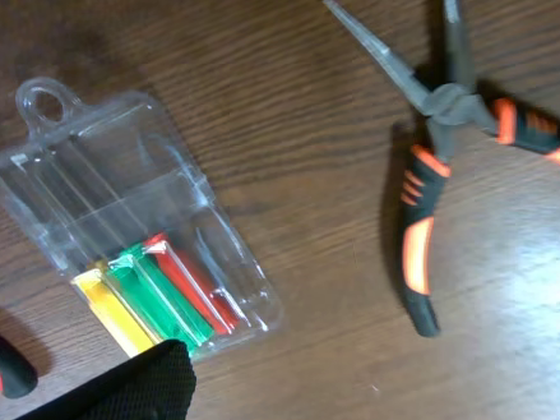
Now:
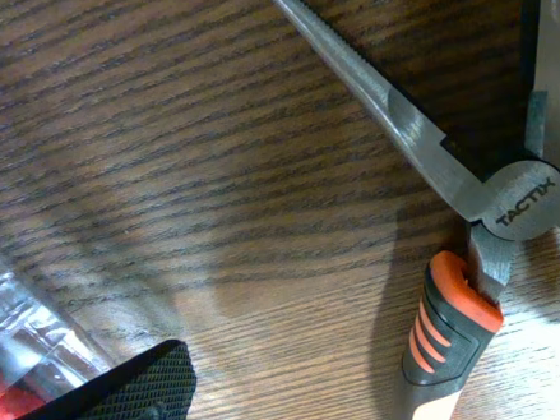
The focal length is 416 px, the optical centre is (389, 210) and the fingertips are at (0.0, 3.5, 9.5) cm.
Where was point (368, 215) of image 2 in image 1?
[377, 127]
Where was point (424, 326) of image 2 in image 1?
[408, 180]
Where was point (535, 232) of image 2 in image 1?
[459, 120]
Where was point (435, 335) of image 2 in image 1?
[414, 181]
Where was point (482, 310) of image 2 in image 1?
[438, 164]
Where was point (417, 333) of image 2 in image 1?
[405, 187]
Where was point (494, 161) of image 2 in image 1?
[436, 86]
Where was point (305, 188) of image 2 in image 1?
[344, 112]
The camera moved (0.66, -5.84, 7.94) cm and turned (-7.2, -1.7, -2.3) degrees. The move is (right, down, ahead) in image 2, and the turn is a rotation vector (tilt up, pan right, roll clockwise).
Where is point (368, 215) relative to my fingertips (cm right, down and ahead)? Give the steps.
Same point in image 1: (377, 127)
Lens distortion: small
With the camera's turn undone = (377, 127) rotated by (7.2, 1.7, 2.3) degrees = (394, 71)
Shift in y = 71 - 215 = -144 px
Pixels from centre = 71 - 210 = -139 px
Depth = (focal length * move down - pixels from centre * move ahead) / shift = (416 * (-5.84) - (-139) * 7.94) / (-144) = (-2429.44 - (-1103.66)) / (-144) = -1325.78 / (-144) = 9.2 cm
Right of the camera = (x - centre x) * depth / focal length = (368 - 389) * 9.2 / 416 = -0.5 cm
Down from the camera = (y - centre y) * depth / focal length = (215 - 210) * 9.2 / 416 = 0.1 cm
Offset = (right, down, depth) - fingertips = (-0.5, 0.1, 9.2) - (0.0, 3.5, 9.5) = (-0.5, -3.4, -0.3) cm
Would the fingertips close on that exact spot? no
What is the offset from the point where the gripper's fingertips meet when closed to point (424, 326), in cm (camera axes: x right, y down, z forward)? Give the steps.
Same point in image 1: (408, 180)
Lens distortion: small
With the camera's turn undone = (408, 180) rotated by (7.2, 1.7, 2.3) degrees = (423, 128)
Shift in y = 128 - 326 = -198 px
Pixels from centre = 128 - 210 = -82 px
Depth = (focal length * move down - pixels from centre * move ahead) / shift = (416 * (-5.84) - (-82) * 7.94) / (-198) = (-2429.44 - (-651.08)) / (-198) = -1778.36 / (-198) = 9.0 cm
Right of the camera = (x - centre x) * depth / focal length = (424 - 389) * 9.0 / 416 = 0.8 cm
Down from the camera = (y - centre y) * depth / focal length = (326 - 210) * 9.0 / 416 = 2.5 cm
Offset = (right, down, depth) - fingertips = (0.8, 2.5, 9.0) - (0.0, 3.5, 9.5) = (0.8, -1.0, -0.5) cm
Would the fingertips close on that exact spot? maybe
